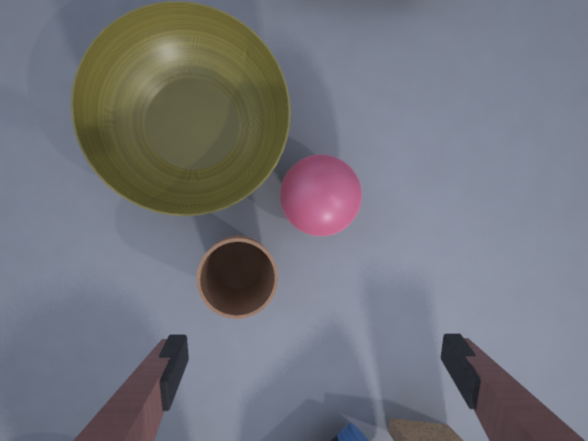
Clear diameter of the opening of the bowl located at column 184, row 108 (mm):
153 mm
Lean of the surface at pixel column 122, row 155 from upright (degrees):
44 deg
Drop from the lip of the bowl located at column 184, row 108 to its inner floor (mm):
52 mm
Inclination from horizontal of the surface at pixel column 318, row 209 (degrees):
24 deg
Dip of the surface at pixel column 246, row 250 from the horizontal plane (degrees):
0 deg
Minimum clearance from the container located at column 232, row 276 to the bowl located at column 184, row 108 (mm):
21 mm
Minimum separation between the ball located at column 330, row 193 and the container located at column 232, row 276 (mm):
29 mm
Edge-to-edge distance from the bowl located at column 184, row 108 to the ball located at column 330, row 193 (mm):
13 mm
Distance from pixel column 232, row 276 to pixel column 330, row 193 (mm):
119 mm
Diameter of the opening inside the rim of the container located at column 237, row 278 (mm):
51 mm
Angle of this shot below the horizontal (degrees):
82 deg
